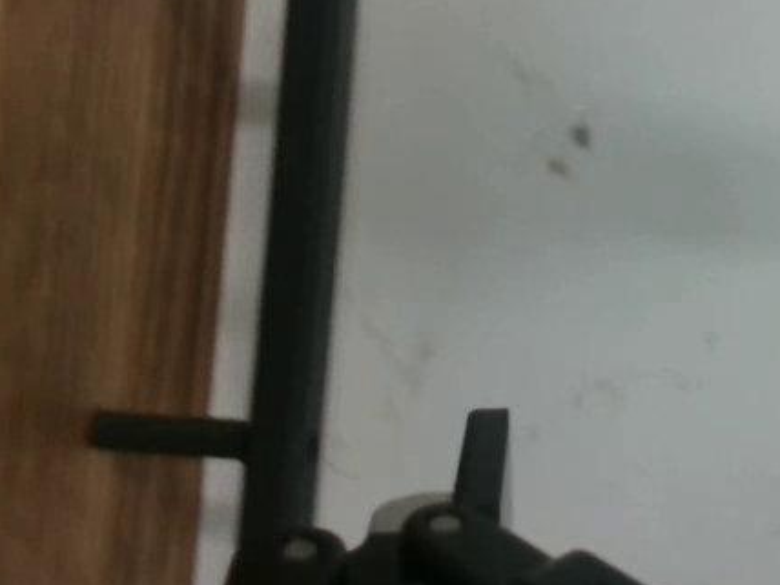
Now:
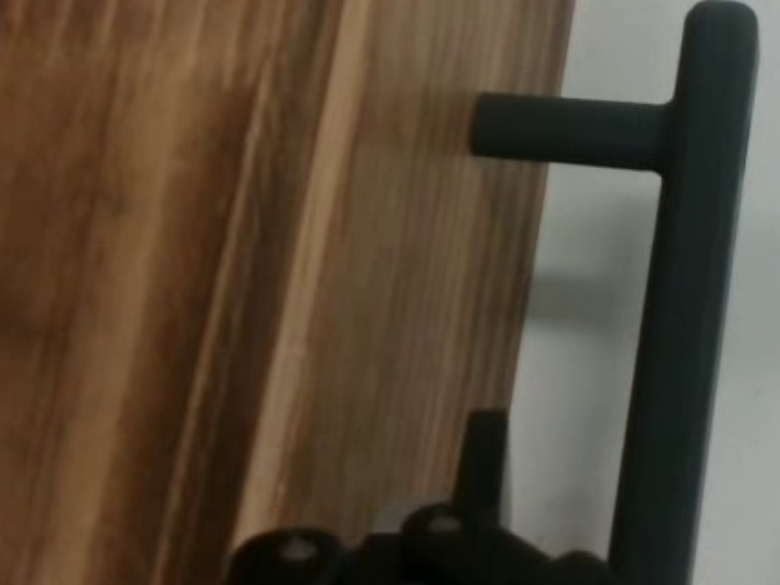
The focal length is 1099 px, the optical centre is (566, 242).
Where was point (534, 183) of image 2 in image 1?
[227, 2]
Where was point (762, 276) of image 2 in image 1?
[419, 69]
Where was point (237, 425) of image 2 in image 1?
out of view
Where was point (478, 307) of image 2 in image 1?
[171, 94]
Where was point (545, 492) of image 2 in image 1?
[258, 252]
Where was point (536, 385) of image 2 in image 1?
[246, 170]
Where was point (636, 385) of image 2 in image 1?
[275, 128]
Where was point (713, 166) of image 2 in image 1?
out of view
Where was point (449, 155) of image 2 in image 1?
out of view
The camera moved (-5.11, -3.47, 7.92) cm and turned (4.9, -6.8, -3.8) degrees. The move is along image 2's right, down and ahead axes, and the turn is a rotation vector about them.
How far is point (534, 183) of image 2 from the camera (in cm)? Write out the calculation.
Match in image 1: (227, 2)
Lens distortion: small
Corrected for the turn = (227, 2) rotated by (-4.9, 6.8, 3.8) degrees = (382, 87)
Parallax in x = 382 - 534 = -152 px
Pixels from centre = 382 - 566 = -184 px
Depth = (focal length * move right - pixels from centre * move ahead) / parallax = (1099 * (-5.11) - (-184) * 7.92) / (-152) = (-5615.89 - (-1457.28)) / (-152) = -4158.61 / (-152) = 27.4 cm
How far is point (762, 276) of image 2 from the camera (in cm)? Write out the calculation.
Match in image 1: (419, 69)
Lens distortion: small
Corrected for the turn = (419, 69) rotated by (-4.9, 6.8, 3.8) degrees = (560, 160)
Parallax in x = 560 - 762 = -202 px
Pixels from centre = 560 - 566 = -6 px
Depth = (focal length * move right - pixels from centre * move ahead) / parallax = (1099 * (-5.11) - (-6) * 7.92) / (-202) = (-5615.89 - (-47.52)) / (-202) = -5568.37 / (-202) = 27.6 cm
